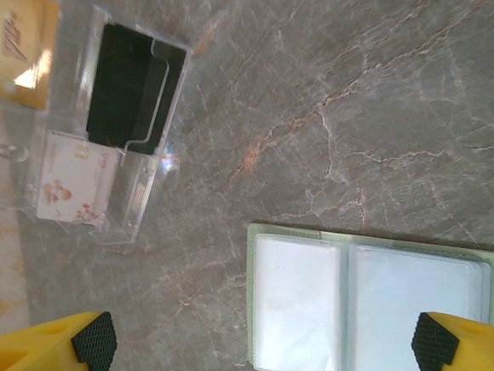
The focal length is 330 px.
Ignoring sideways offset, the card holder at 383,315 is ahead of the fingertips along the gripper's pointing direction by 66 mm.
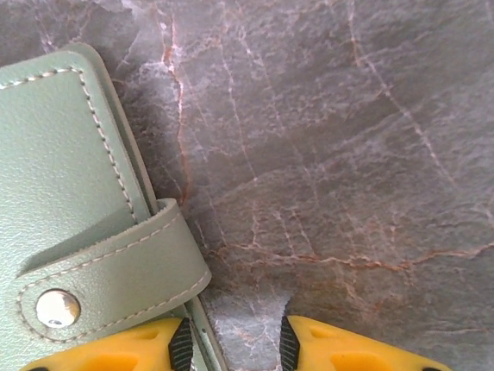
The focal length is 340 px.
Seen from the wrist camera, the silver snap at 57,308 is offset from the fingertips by 45 mm to the left.
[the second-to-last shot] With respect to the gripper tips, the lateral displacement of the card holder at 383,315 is 65 mm to the right.
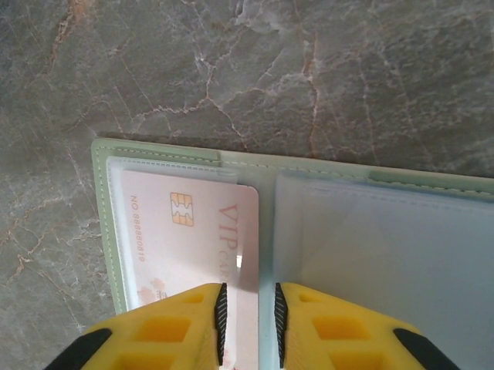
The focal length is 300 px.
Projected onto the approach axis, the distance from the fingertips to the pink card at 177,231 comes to 20 mm.
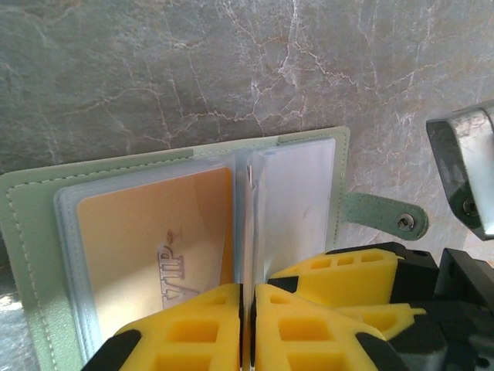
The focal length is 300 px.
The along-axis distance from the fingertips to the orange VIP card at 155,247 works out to 18 mm.
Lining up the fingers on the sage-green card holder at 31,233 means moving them 61 mm to the left and 23 mm up.
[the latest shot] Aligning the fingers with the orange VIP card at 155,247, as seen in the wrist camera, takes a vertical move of 5 mm up.
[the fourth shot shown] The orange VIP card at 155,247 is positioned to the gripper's left.
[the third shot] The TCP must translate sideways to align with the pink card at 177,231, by 26 mm to the left.
